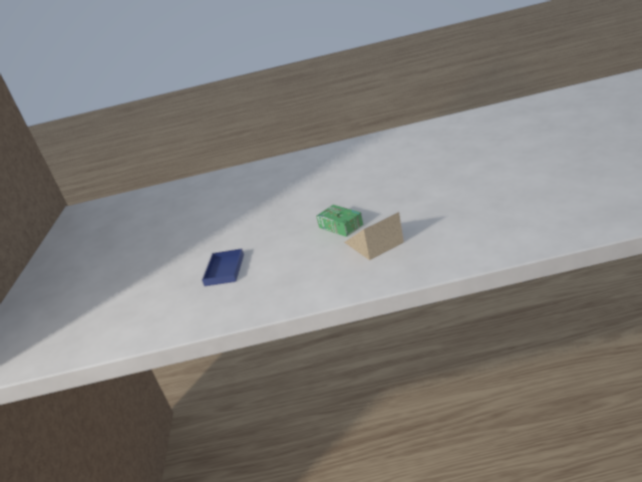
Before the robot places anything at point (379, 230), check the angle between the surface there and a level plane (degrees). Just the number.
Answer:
90
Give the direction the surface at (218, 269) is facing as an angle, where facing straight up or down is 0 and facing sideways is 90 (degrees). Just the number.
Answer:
0
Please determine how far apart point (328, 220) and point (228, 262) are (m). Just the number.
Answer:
0.175
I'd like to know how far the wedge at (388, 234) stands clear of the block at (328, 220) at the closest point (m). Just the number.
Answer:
0.010
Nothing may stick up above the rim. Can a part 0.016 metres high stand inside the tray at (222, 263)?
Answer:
Nope
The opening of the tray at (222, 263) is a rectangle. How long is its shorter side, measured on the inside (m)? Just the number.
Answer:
0.048
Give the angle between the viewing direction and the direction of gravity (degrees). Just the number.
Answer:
59
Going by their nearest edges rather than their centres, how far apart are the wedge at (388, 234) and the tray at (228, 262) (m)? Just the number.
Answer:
0.165
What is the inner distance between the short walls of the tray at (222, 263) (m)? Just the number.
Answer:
0.072
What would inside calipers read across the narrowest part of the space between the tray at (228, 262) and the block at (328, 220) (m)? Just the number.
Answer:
0.131
